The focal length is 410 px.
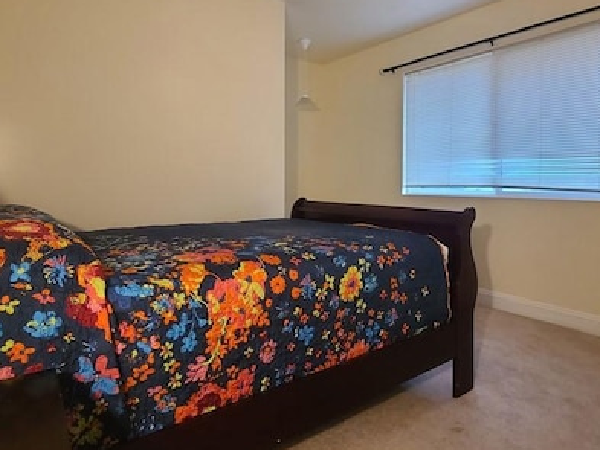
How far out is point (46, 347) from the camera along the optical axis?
0.92 metres

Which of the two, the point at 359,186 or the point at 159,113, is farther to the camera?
the point at 359,186

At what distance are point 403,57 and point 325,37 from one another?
775mm

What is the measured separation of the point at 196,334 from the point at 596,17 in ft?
9.77

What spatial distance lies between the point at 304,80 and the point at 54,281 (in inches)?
161

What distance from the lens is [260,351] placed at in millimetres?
1290

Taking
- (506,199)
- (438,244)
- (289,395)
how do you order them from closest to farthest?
1. (289,395)
2. (438,244)
3. (506,199)

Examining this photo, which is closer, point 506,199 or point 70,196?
point 70,196

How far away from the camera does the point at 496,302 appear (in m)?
3.16

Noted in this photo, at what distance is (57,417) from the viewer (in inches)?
28.7

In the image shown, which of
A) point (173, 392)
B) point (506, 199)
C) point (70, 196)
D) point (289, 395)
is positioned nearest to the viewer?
point (173, 392)

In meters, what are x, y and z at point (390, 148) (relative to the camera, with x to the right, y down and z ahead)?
(0.90, -0.78, 3.97)

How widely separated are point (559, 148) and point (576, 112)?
26 cm

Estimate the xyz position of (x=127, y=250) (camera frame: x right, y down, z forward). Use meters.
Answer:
(-0.64, 0.08, 1.58)

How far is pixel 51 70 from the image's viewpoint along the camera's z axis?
2.28m

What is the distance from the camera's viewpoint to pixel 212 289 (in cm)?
120

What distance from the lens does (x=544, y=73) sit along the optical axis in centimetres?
270

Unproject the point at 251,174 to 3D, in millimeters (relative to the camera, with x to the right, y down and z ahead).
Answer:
(-362, -400, 3097)

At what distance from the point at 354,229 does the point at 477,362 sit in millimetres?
1018

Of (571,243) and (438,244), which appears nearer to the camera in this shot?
(438,244)

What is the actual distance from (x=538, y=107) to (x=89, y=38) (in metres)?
2.98

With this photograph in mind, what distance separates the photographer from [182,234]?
205cm

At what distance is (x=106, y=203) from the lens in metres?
2.56
